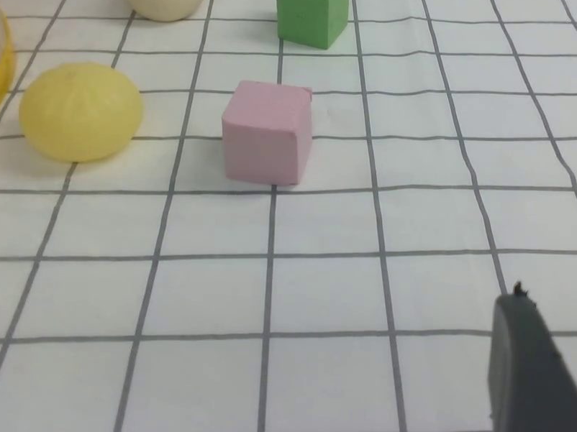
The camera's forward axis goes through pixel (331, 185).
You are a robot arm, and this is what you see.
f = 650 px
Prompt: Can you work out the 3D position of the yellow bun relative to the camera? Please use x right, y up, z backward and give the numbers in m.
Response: -0.113, 0.032, -0.293

